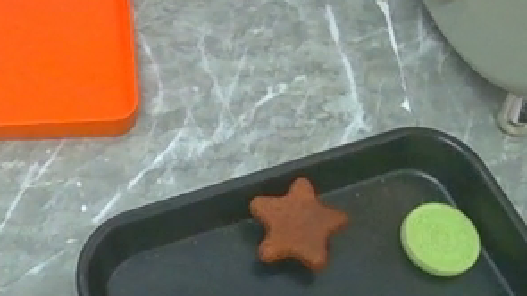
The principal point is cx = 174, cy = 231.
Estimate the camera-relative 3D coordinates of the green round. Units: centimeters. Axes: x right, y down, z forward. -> (14.8, 0.7, 42.6)
